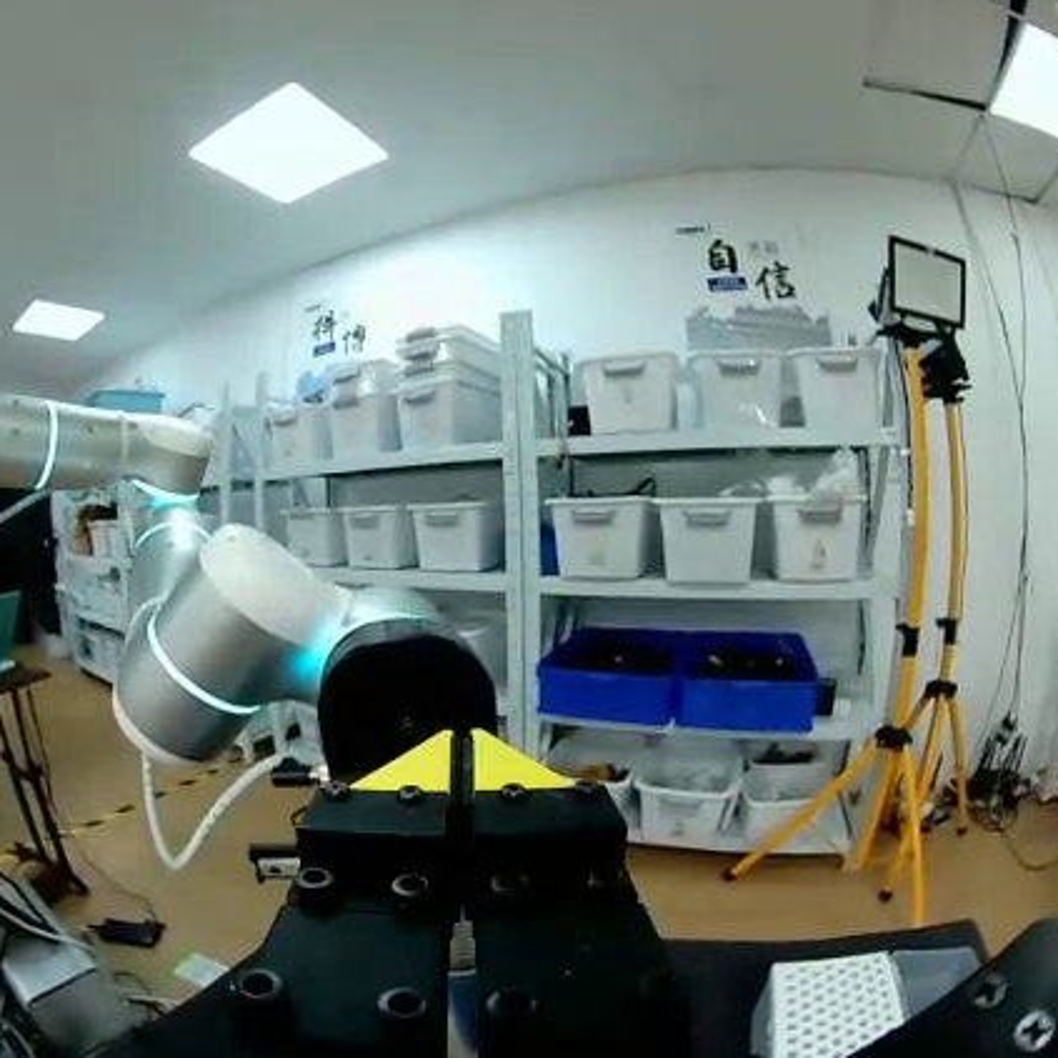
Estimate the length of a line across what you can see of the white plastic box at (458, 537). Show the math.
Physical size: about 22.5 cm
Endpoints: (456, 504), (460, 571)
Size in the image = sqrt((460 - 456)^2 + (571 - 504)^2) = 67 px
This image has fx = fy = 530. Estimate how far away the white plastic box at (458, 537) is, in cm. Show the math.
Depth = focal length * physical size / size in the image = 530 * 22.5 / 67 = 178.0 cm
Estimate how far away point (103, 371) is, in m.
3.941
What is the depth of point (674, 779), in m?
1.567
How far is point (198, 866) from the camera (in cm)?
139.1
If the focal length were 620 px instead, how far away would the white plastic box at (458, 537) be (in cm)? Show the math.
Depth = focal length * physical size / size in the image = 620 * 22.5 / 67 = 208.2 cm
